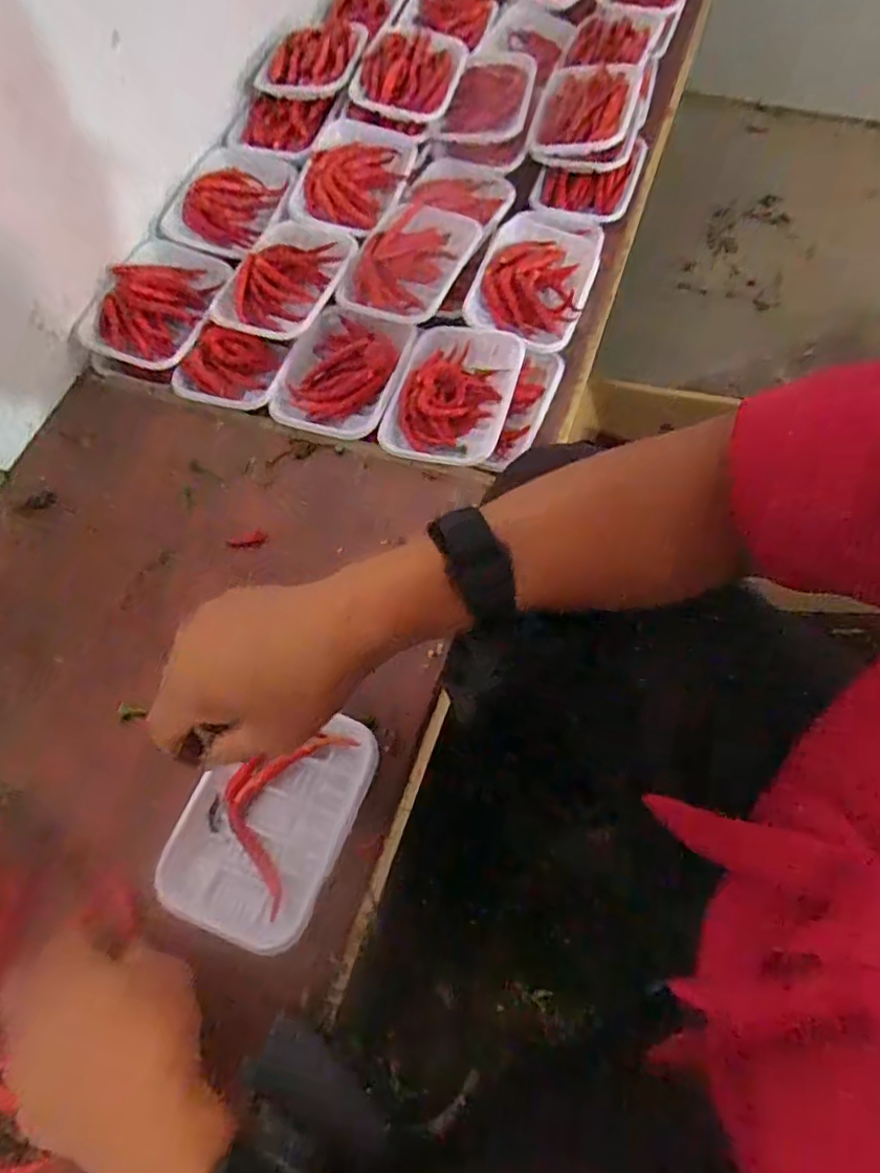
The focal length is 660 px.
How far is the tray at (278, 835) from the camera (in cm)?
39.7
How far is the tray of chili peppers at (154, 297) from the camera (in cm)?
58.5
